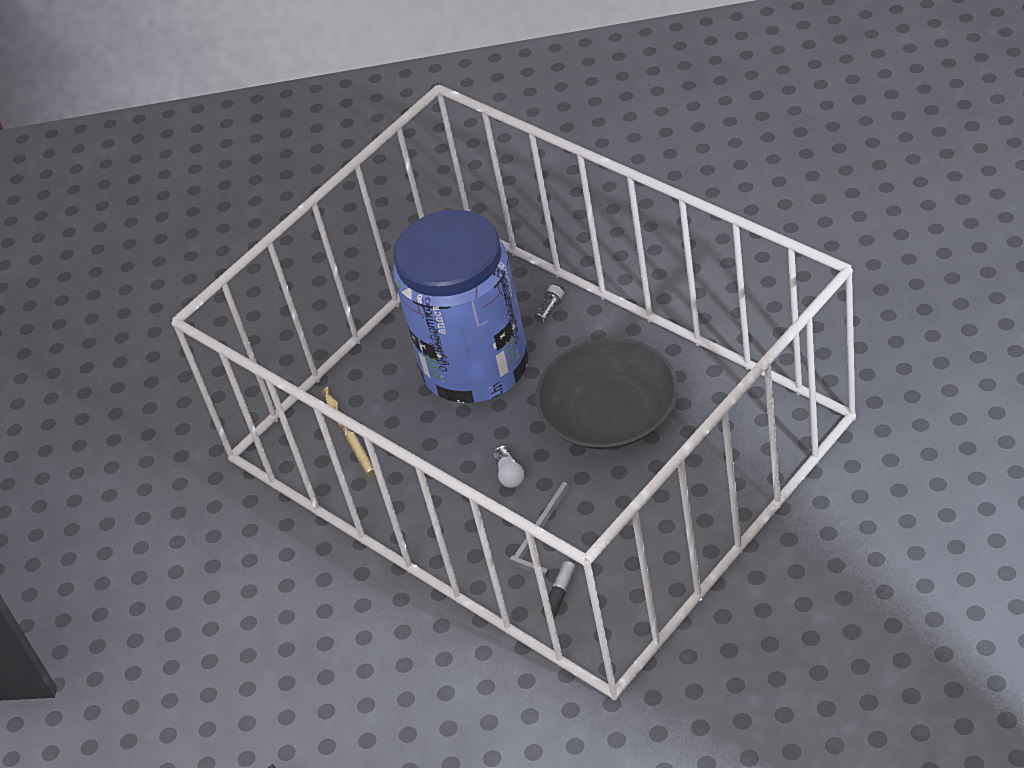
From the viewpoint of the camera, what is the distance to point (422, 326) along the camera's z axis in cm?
141.3

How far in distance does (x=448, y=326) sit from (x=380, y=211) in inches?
10.36

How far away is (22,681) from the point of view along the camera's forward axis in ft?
4.019

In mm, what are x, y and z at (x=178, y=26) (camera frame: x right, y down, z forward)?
(-548, -588, 3125)

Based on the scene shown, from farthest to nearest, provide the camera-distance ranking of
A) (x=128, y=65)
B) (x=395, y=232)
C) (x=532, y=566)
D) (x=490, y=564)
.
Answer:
(x=128, y=65)
(x=395, y=232)
(x=532, y=566)
(x=490, y=564)

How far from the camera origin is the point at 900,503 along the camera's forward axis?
1.351 metres

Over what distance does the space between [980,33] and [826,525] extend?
0.551 metres

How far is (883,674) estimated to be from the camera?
1263 mm

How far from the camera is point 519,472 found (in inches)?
55.20

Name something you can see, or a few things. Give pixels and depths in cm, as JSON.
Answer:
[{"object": "bolt", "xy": [549, 302], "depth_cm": 151.7}, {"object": "bulb", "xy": [508, 468], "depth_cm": 140.1}]

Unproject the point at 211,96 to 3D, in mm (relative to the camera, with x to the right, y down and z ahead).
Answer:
(-280, -268, 1771)

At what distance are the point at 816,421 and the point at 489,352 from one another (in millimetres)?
252

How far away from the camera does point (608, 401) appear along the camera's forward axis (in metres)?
1.449

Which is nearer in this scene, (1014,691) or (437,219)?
(1014,691)

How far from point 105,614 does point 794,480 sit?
20.15 inches

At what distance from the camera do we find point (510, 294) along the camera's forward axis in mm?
1420

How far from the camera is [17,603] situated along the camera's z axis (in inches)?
55.60

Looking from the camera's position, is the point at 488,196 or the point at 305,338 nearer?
the point at 305,338
